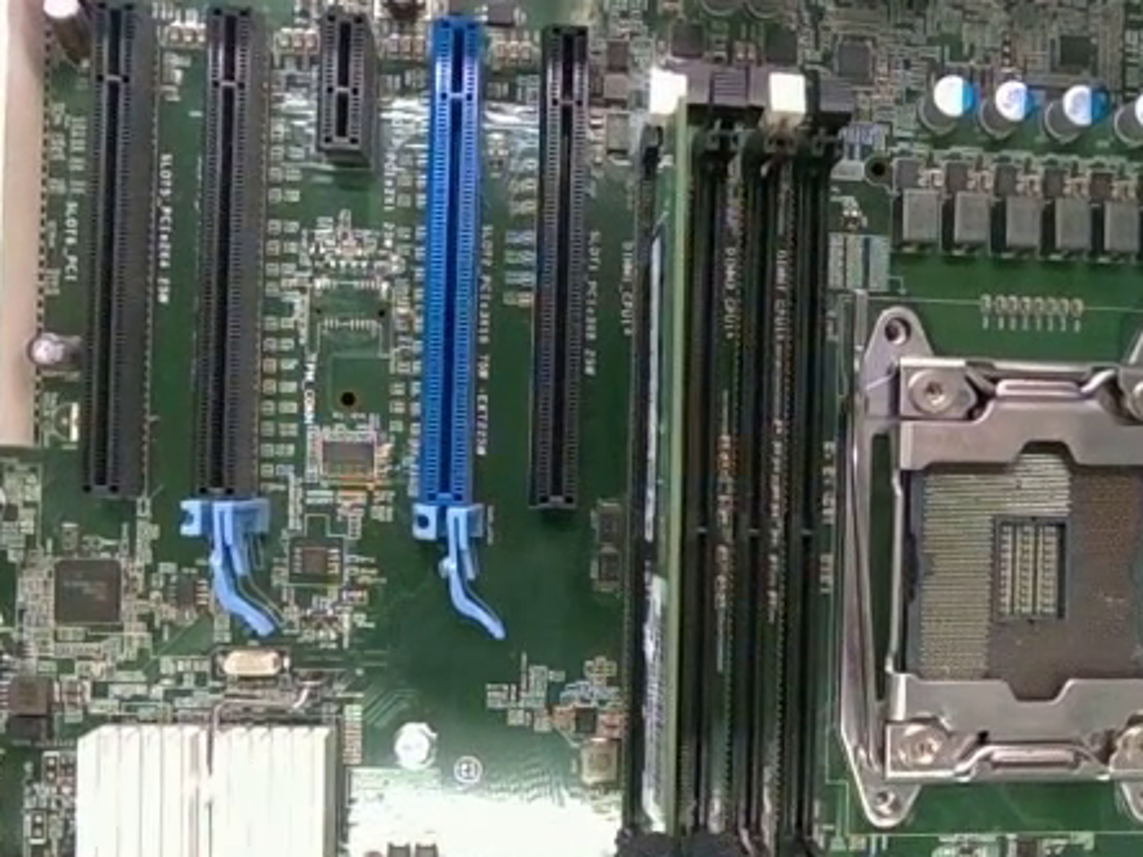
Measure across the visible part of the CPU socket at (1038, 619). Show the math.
True size ≈ 8.3 cm
Opposite edges: (1038, 365), (1038, 780)
Apparent size = 780 - 365 = 415 px
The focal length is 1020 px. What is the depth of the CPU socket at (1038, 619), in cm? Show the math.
Distance from the camera = focal length × true size / apparent size = 1020 × 8.3 / 415 = 20.4 cm
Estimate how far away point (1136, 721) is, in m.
0.204
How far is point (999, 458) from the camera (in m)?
0.198
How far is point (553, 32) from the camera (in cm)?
18.9
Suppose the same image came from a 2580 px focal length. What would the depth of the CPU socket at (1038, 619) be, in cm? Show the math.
Distance from the camera = focal length × true size / apparent size = 2580 × 8.3 / 415 = 51.6 cm
